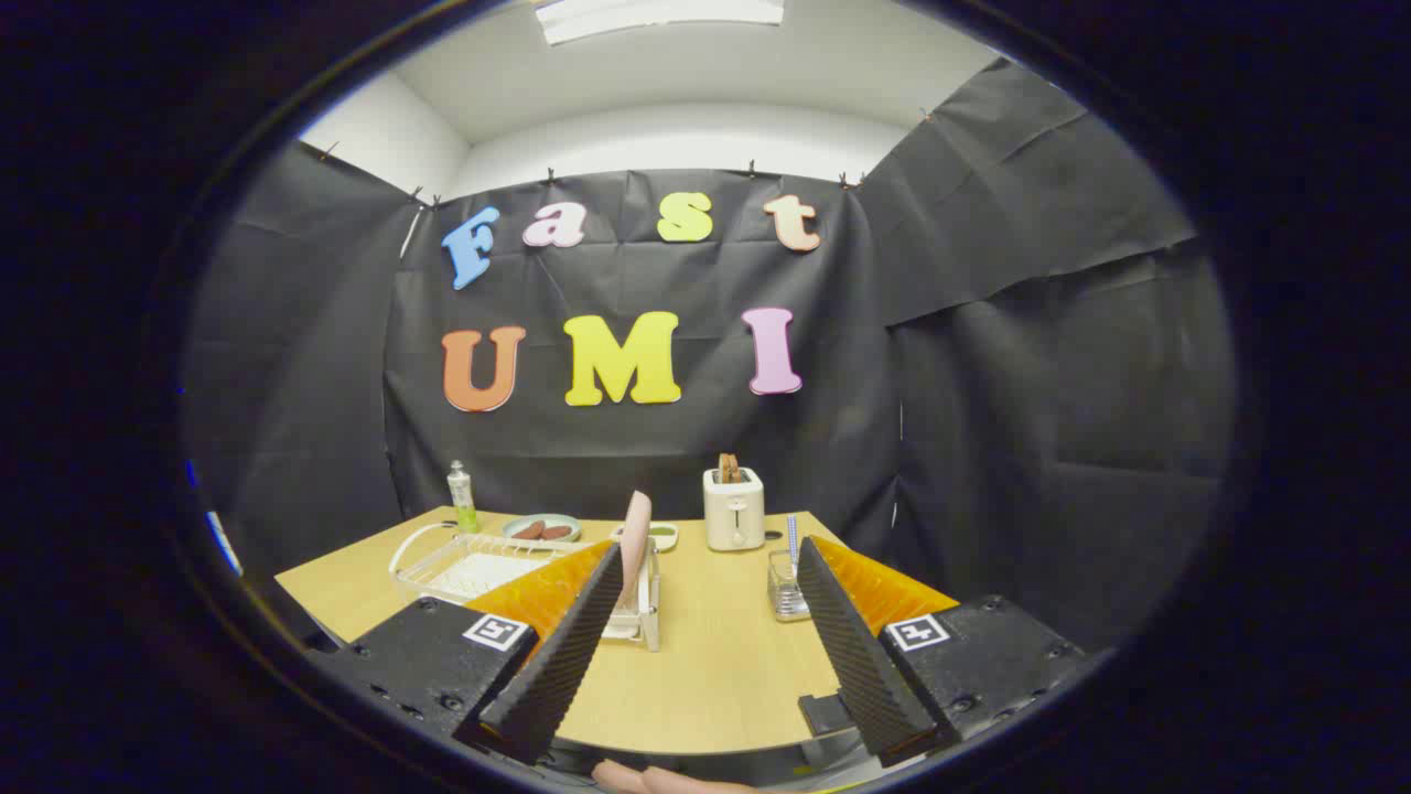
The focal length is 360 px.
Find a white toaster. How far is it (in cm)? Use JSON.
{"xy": [735, 507], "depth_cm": 68.8}
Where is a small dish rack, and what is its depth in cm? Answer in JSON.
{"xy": [646, 611], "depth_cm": 34.6}
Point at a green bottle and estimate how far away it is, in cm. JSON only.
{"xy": [463, 499], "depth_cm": 66.8}
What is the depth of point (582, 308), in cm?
100.5
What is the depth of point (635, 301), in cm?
103.1
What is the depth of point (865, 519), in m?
1.076
